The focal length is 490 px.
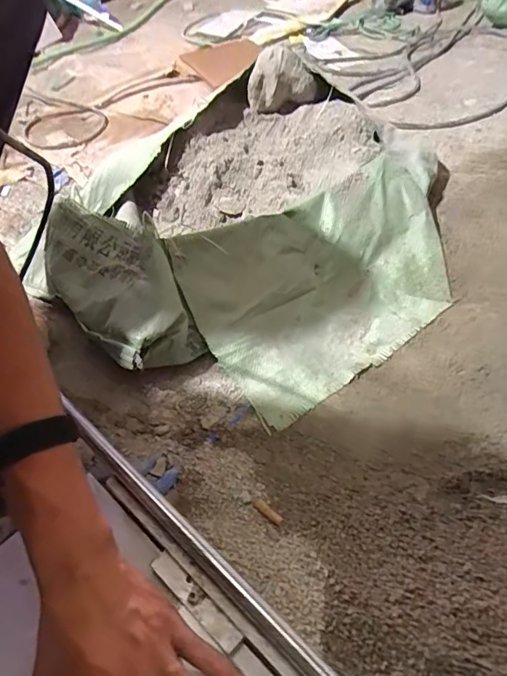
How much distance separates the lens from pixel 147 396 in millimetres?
574

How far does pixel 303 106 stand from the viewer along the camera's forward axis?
0.84m

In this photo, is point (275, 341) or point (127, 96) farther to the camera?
point (127, 96)

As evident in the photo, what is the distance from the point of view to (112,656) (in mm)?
319

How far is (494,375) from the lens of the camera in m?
0.58

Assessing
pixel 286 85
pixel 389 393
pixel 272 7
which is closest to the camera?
pixel 389 393

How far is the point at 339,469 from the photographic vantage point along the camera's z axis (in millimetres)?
501

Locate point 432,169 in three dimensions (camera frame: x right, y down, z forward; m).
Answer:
(0.295, -0.277, 0.810)

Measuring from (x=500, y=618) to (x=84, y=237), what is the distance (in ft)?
1.86

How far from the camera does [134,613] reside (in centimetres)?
33.8

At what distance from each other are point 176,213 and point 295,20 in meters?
1.16

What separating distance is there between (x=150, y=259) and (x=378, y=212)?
13.02 inches

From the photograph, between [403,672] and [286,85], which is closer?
[403,672]

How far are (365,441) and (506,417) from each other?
16.0 centimetres

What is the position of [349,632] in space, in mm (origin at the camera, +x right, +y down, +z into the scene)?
(74, 230, 384)

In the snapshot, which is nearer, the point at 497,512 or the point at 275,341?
the point at 497,512

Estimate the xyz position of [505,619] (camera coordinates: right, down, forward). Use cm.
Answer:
(19.7, 21.9, 38.3)

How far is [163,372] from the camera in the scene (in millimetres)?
584

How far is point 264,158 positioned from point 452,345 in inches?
17.18

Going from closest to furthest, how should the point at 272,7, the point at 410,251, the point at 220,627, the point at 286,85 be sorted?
the point at 220,627
the point at 410,251
the point at 286,85
the point at 272,7

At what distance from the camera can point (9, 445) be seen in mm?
350

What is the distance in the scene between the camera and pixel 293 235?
667 millimetres

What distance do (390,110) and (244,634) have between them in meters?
1.13
